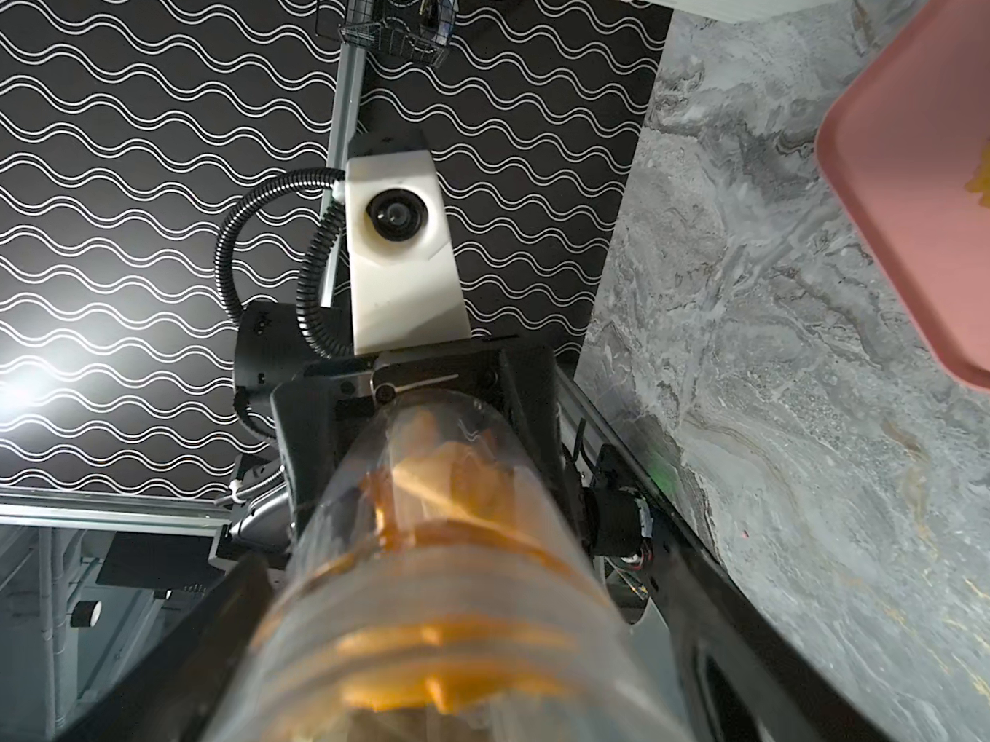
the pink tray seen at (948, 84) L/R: right
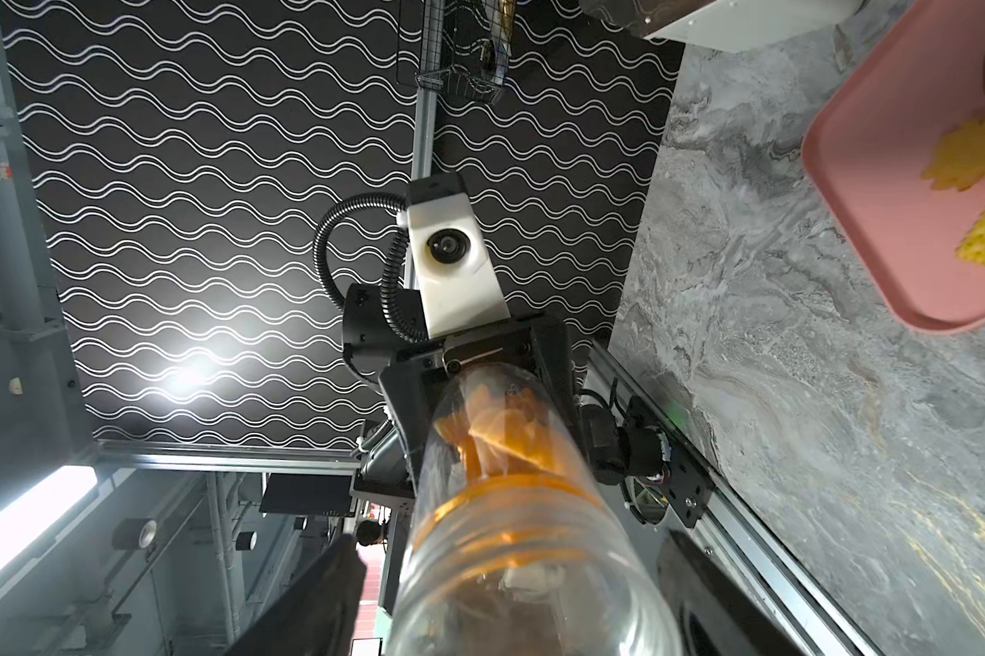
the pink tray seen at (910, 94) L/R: right
